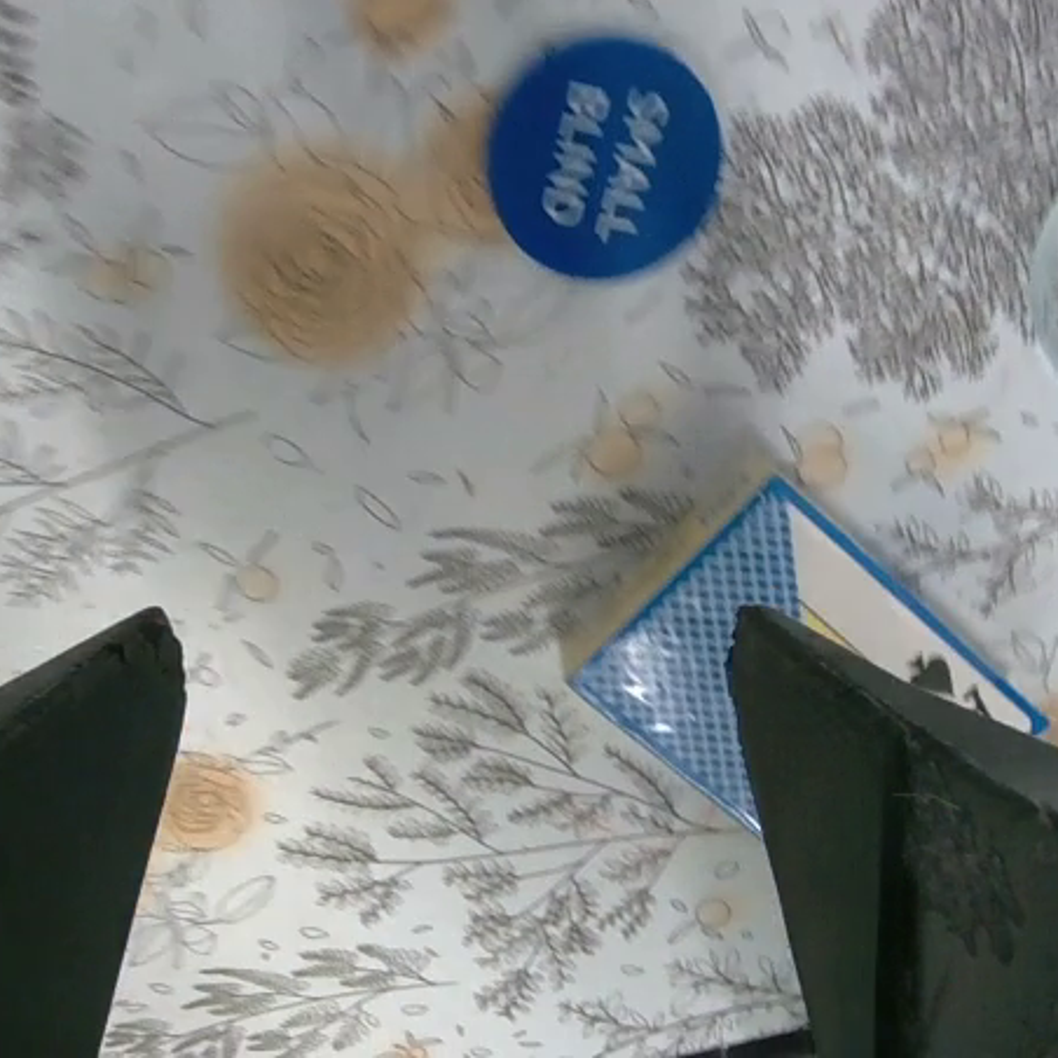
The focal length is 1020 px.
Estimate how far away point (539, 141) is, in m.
0.208
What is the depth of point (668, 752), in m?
0.229
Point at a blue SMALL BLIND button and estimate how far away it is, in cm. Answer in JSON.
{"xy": [607, 122], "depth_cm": 20.7}
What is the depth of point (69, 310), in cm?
22.3
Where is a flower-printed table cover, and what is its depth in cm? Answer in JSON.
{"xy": [33, 232], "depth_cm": 21.8}
